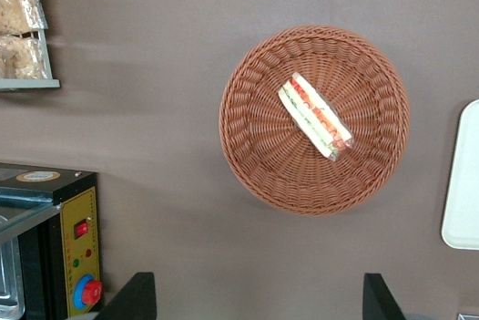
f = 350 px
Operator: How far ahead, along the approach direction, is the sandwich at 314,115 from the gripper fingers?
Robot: The remaining forward travel before the fingers are even with the sandwich at 314,115 is 35.8 cm.
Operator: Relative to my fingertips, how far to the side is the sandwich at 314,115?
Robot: The arm's lateral step to align the jaws with the sandwich at 314,115 is 5.2 cm right.
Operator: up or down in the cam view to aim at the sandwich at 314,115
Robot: As shown by the wrist cam, the gripper reaches the sandwich at 314,115 in aim by moving up.
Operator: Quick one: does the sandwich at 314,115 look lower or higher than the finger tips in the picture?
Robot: The sandwich at 314,115 is higher in the picture.
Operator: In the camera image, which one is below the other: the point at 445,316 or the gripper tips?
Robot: In the camera image, the point at 445,316 is below the gripper tips.
